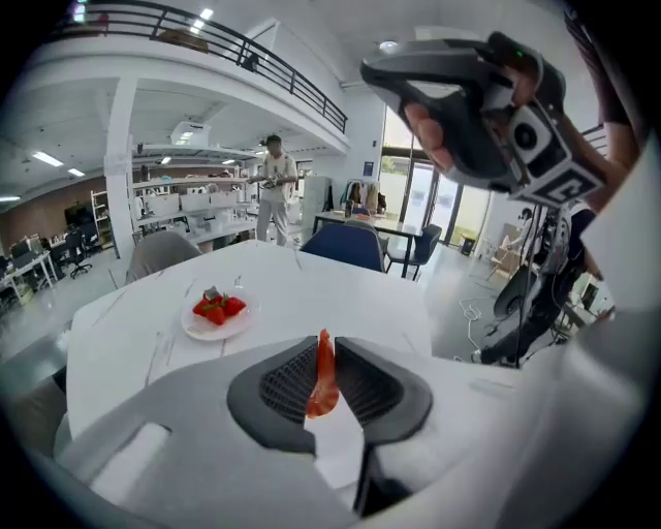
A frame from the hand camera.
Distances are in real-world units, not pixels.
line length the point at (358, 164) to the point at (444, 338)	501.6 centimeters
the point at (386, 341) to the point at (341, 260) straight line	53.8 centimeters
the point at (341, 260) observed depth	75.9 centimeters
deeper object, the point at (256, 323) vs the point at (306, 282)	the point at (306, 282)
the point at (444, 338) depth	112.3 centimeters
